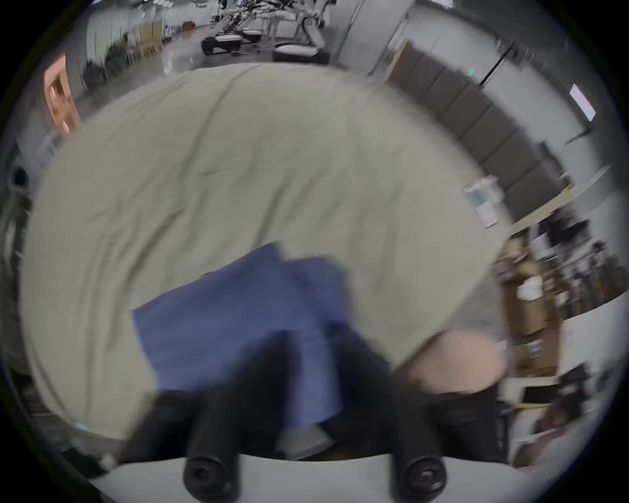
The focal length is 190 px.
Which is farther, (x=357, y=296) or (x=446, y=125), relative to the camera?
(x=446, y=125)

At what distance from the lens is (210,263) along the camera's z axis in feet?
0.69

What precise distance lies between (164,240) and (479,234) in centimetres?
67.2

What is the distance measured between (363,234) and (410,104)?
0.85 metres

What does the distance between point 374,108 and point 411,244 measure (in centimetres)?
50.5

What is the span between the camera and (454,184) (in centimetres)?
41.9

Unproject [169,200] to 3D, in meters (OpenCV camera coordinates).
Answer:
(-0.228, -0.081, 0.226)

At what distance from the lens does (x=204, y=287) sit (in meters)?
0.19

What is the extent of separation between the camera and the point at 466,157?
1.782ft

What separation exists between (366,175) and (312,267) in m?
0.23

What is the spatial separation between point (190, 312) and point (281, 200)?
0.19 metres

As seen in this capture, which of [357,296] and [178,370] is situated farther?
[357,296]

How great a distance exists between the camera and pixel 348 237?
0.27 m

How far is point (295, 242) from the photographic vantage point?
0.807 ft

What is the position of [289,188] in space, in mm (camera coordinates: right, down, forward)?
(-39, -99, 276)

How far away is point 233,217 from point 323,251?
0.438ft

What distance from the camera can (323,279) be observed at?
0.636 ft

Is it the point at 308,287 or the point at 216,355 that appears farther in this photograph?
the point at 308,287

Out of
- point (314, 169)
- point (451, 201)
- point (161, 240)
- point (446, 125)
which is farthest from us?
point (446, 125)

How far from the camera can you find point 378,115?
0.46 m

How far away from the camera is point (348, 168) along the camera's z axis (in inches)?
12.65

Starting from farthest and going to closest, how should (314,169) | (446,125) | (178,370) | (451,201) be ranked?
(446,125) > (451,201) > (314,169) > (178,370)

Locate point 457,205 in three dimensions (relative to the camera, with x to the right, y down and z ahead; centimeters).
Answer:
(37.3, -12.2, 38.3)
